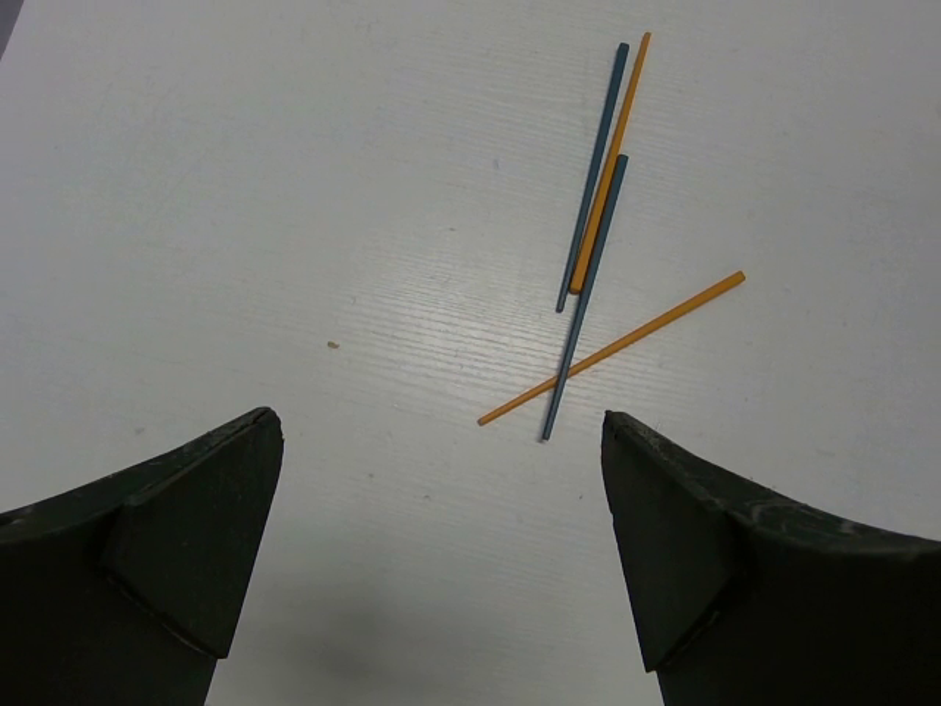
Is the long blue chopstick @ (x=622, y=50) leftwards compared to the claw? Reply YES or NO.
NO.
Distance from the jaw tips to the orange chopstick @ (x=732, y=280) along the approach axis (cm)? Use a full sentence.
The axial distance from the jaws to the orange chopstick @ (x=732, y=280) is 18.1 centimetres.
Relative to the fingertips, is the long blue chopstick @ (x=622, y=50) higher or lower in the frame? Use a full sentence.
The long blue chopstick @ (x=622, y=50) is higher in the frame.
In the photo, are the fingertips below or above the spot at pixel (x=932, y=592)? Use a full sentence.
The fingertips appear above the spot at pixel (x=932, y=592) in the photo.
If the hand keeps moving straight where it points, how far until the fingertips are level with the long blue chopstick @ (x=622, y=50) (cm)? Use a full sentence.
The remaining forward travel before the fingers are even with the long blue chopstick @ (x=622, y=50) is 31.4 centimetres.
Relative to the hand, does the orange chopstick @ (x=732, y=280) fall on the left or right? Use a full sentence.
In this image, the orange chopstick @ (x=732, y=280) sits on the gripper's right.
